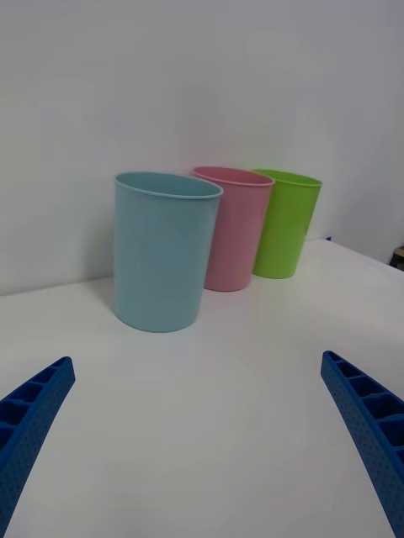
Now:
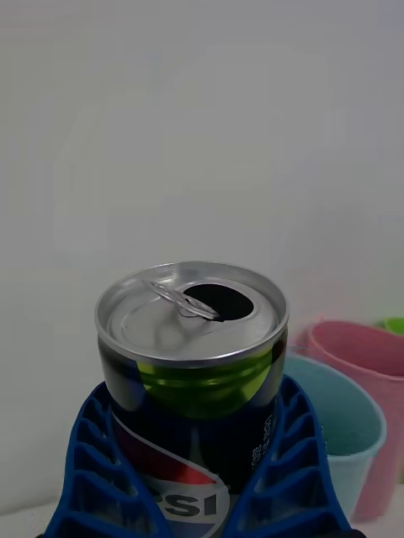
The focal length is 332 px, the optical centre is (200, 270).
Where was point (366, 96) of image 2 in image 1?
out of view
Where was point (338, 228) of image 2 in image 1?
[213, 86]
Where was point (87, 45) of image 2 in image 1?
out of view
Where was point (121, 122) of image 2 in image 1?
out of view
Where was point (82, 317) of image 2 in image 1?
[18, 142]
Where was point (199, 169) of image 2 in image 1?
[95, 22]
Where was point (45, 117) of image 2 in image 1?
out of view
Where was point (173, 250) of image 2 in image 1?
[83, 92]
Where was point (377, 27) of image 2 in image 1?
out of view
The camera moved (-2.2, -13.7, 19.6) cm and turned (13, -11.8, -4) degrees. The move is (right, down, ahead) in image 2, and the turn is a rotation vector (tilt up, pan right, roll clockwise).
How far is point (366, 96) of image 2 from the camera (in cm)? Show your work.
Match in image 1: out of view, so can't triangulate
Depth: about 44.8 cm
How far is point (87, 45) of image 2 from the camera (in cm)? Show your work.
Match in image 1: out of view, so can't triangulate
Depth: about 30.5 cm
